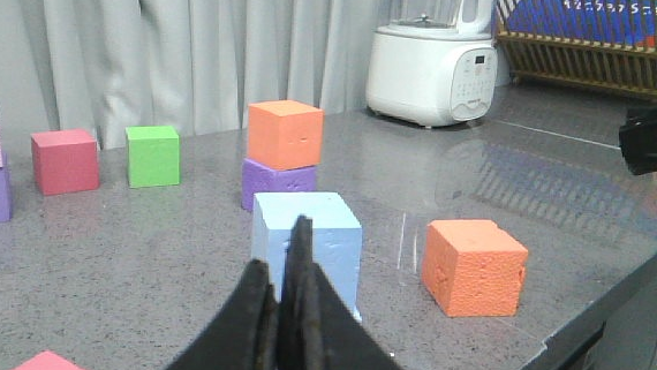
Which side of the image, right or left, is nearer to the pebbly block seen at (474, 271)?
Right
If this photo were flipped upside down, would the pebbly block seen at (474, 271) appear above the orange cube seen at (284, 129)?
Yes
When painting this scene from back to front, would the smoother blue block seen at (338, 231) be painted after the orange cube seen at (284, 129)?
Yes
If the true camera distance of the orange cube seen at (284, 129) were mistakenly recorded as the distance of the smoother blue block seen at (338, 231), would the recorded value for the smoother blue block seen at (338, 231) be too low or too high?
Too high
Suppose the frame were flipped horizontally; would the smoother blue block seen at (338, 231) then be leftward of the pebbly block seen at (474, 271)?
No
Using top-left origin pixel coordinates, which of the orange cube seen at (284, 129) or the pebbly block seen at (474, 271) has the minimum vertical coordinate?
The orange cube
